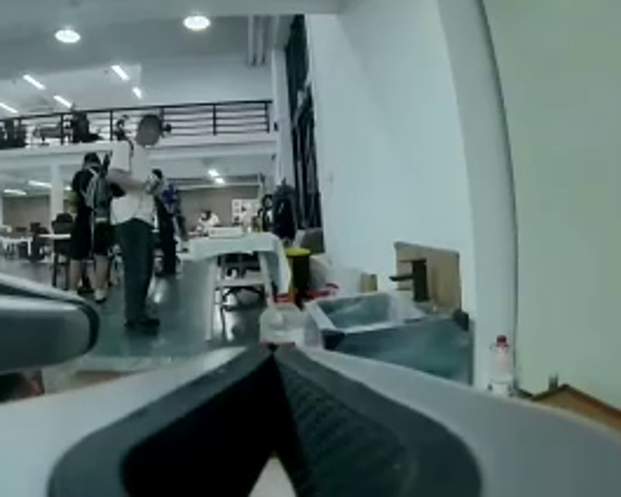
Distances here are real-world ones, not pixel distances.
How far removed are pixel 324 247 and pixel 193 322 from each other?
4.901 feet

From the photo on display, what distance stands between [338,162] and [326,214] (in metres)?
0.713

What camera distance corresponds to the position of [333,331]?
115.5 cm

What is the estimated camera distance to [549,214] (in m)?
1.033

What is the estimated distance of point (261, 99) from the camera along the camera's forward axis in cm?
429.6

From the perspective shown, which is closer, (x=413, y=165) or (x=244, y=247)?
(x=413, y=165)

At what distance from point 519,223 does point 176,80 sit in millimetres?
4360

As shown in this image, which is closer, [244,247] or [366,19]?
[366,19]

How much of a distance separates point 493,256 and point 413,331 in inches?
15.12

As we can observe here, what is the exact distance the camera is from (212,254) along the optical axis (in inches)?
95.80

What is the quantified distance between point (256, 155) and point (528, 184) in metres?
3.743

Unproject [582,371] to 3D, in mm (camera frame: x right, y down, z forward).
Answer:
(818, 407, 947)

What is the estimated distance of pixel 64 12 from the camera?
1.700m

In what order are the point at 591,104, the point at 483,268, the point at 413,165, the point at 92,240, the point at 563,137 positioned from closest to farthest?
1. the point at 591,104
2. the point at 563,137
3. the point at 483,268
4. the point at 413,165
5. the point at 92,240

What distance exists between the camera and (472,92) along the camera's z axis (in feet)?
3.749

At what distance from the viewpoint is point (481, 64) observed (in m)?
1.134

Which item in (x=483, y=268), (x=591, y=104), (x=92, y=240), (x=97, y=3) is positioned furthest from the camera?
(x=92, y=240)

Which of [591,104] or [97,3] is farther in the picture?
[97,3]

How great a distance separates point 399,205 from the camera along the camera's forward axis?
1.772 metres

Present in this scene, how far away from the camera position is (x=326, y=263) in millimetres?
3113

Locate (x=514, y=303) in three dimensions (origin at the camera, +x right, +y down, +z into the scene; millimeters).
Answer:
(733, 221, 1215)

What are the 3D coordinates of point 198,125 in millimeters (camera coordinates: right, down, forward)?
(-1484, -1589, 4242)

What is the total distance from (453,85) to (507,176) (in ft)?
1.267
